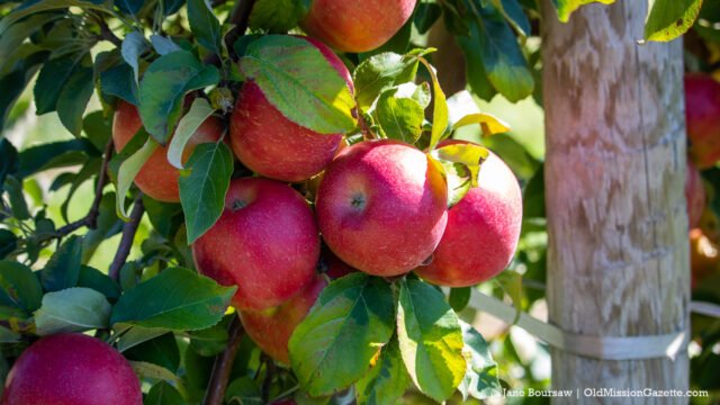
- For a two-finger grasp, how wide is the red apple at column 281, row 134 in inches? Tell me briefly.
- It measures about 3 inches.
- How long would a straight line from the green leaf at column 173, row 302 to the red apple at column 281, row 134 be in inches? Tell me briefly.
- I get 5 inches.
- Exceeds 2 inches in width: the green leaf at column 173, row 302?
- no
- Depth reading at the green leaf at column 173, row 302 in inches? Tell me briefly.
- Around 30 inches.
- How long is the green leaf at column 173, row 302 in inches? Tell me briefly.
- around 3 inches
- Depth estimate for the red apple at column 281, row 134, please. Use inches. Tell me briefly.
- Estimated at 29 inches.
